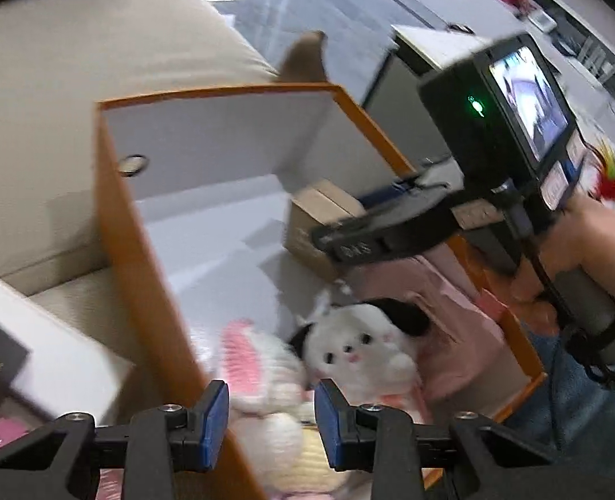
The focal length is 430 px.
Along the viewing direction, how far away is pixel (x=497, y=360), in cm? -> 28.3 cm.
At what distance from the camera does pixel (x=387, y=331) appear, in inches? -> 11.2 in.
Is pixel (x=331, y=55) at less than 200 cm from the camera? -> Yes.
